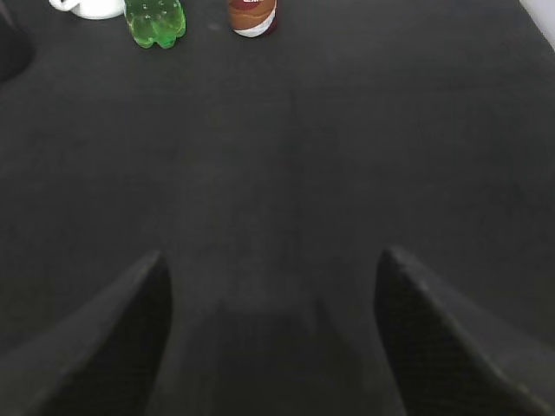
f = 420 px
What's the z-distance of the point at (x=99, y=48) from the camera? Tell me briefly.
It's roughly 16.8 inches from the lens.

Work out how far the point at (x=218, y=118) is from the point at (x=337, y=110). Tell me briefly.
It comes to 4.0 inches.

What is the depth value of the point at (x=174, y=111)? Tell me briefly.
Close to 14.6 inches.

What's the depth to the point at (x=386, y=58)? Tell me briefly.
I'd estimate 15.6 inches.

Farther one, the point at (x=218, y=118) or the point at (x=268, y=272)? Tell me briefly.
I think the point at (x=218, y=118).

